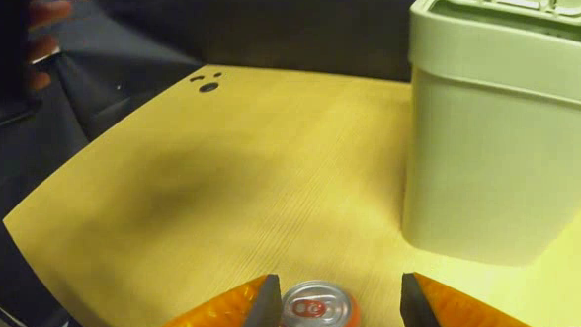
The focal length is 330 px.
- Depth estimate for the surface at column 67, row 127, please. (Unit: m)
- about 0.771 m
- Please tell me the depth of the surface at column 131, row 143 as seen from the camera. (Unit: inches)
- about 24.6 in
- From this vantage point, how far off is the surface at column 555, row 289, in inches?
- about 9.2 in
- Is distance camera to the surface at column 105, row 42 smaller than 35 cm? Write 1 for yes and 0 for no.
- 0
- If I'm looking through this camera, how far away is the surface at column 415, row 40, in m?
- about 0.192 m
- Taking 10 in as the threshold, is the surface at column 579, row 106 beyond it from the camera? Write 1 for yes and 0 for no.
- 0
